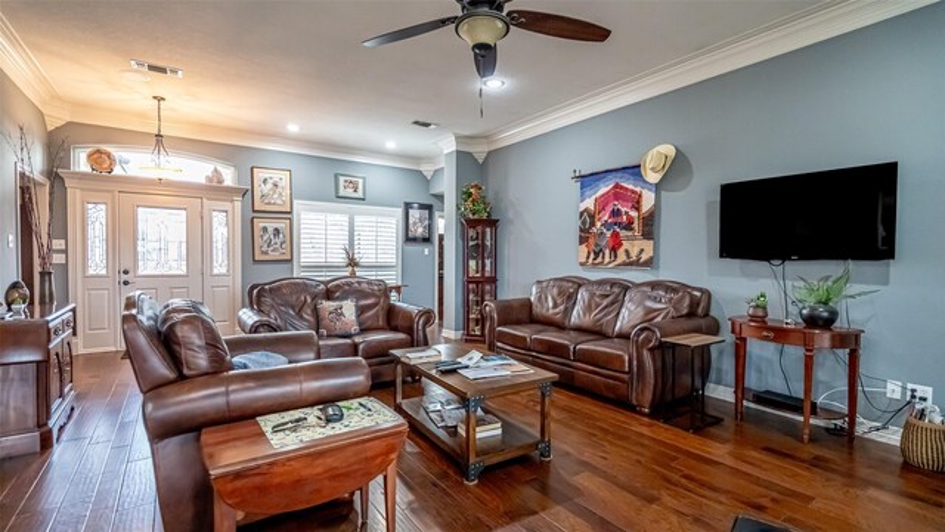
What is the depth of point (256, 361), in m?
2.239
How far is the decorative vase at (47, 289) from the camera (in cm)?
360.2
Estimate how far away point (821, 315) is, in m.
2.842
